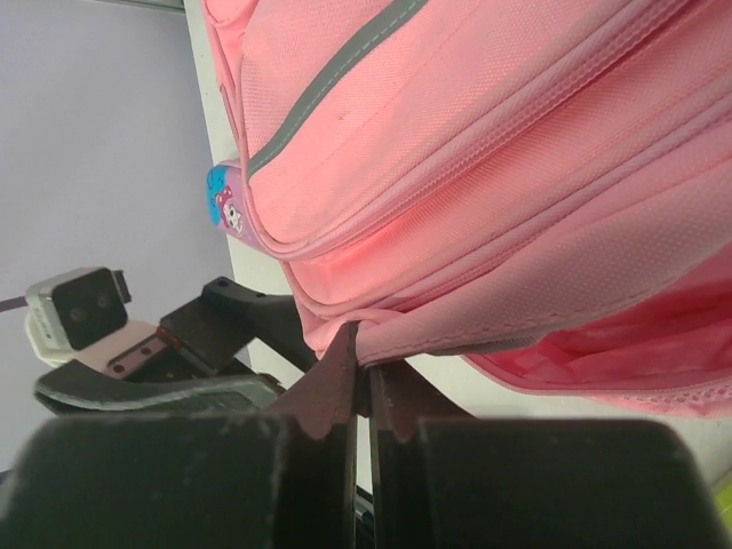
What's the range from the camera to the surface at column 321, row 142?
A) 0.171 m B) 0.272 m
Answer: A)
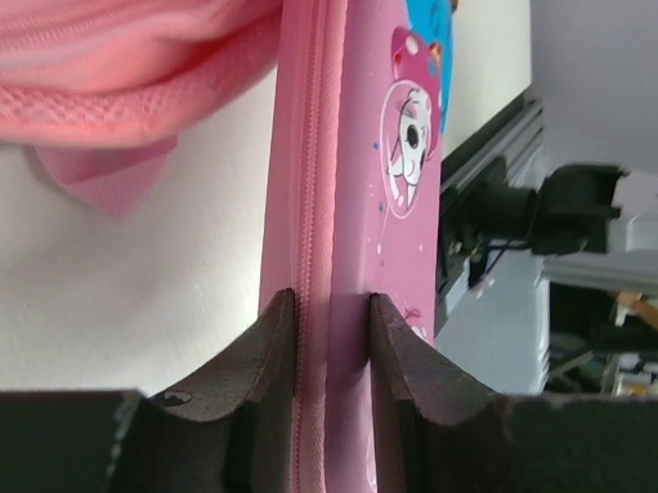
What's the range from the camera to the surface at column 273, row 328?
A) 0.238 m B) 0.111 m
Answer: B)
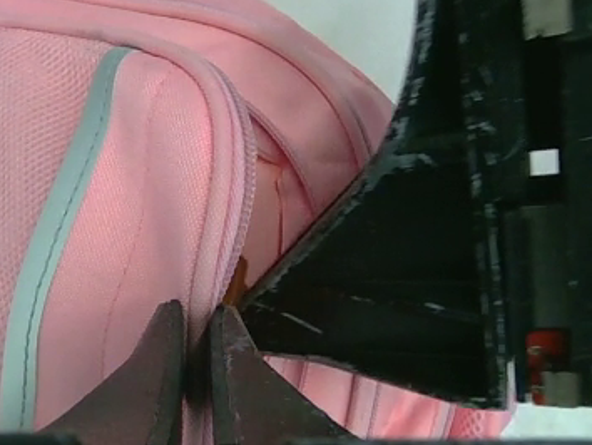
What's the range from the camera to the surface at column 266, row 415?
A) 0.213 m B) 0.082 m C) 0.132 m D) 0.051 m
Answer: B)
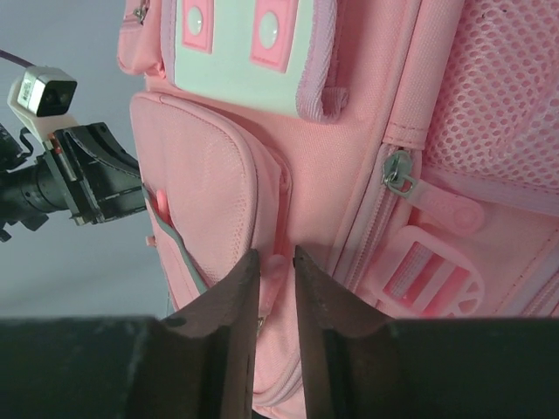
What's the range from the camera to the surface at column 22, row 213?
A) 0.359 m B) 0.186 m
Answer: A)
